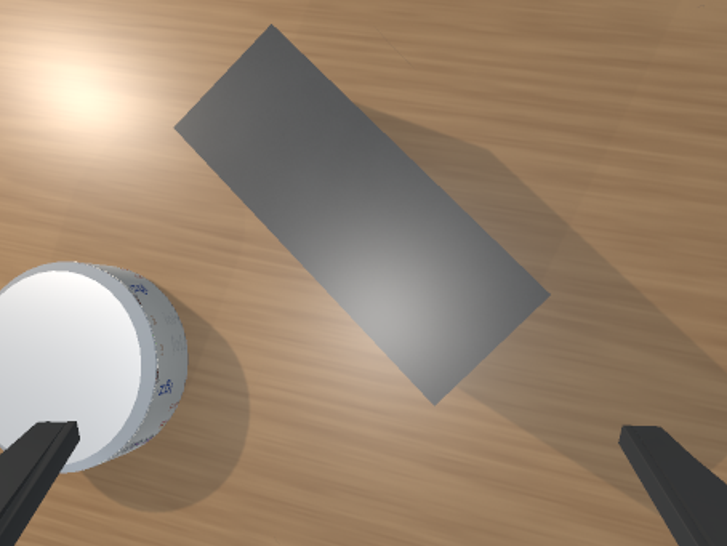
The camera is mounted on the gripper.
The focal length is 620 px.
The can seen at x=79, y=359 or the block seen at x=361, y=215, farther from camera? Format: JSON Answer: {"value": "can"}
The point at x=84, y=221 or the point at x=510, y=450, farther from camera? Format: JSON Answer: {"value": "point at x=84, y=221"}
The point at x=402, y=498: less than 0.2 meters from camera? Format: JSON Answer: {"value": false}
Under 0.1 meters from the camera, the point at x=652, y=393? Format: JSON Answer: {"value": false}
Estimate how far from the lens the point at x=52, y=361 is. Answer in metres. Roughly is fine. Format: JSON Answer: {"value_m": 0.25}
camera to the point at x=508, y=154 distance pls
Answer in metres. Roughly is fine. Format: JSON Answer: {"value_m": 0.25}
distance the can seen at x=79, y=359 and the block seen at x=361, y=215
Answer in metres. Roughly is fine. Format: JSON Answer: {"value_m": 0.13}
